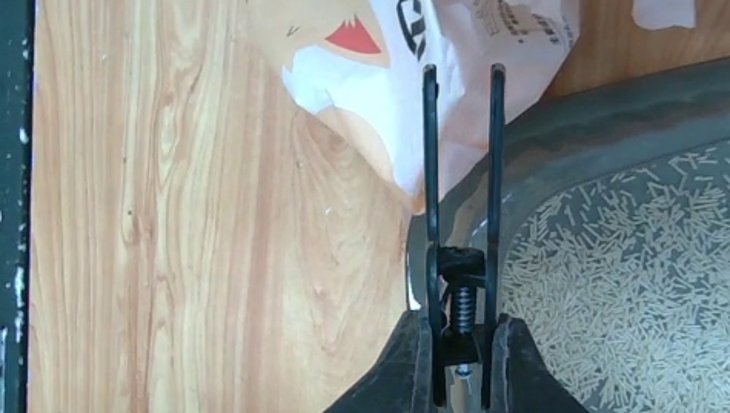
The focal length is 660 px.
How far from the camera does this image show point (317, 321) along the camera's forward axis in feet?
1.131

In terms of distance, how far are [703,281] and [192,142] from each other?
26.7 centimetres

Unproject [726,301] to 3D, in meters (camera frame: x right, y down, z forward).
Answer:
(0.176, 0.046, 0.297)

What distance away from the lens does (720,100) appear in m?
0.228

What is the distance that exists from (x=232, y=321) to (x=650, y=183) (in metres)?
0.224

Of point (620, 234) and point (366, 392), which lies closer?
point (366, 392)

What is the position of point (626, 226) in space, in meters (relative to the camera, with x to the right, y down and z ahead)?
(0.128, 0.010, 0.309)

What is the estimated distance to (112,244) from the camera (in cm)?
36.8

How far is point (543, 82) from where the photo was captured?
23.8cm

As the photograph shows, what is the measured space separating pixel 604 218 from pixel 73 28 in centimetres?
29.0

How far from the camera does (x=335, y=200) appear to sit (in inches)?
13.52

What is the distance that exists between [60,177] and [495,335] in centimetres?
31.1

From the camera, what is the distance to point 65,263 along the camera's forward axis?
0.373 m

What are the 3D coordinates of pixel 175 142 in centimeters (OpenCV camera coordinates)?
(-9.6, -3.2, 36.1)

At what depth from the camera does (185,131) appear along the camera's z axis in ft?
1.182

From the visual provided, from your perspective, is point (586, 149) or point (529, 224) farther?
point (529, 224)

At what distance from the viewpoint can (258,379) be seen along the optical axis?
1.151 feet

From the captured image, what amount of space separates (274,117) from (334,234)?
0.067 metres

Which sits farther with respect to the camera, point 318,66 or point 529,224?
point 529,224

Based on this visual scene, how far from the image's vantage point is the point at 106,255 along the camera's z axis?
1.209 ft

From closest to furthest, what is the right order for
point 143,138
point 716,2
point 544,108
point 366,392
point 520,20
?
1. point 366,392
2. point 520,20
3. point 544,108
4. point 716,2
5. point 143,138

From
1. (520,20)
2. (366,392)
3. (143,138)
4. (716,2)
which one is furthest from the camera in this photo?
(143,138)

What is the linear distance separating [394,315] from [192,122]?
14.4 cm
